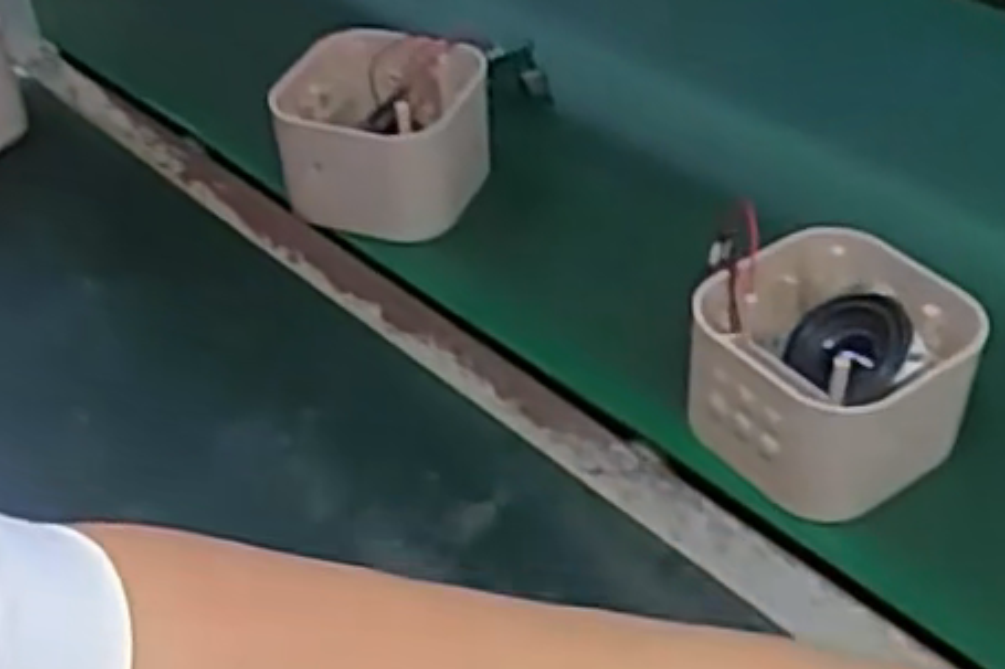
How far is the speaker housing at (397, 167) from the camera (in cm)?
64.7
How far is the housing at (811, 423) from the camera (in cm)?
51.2
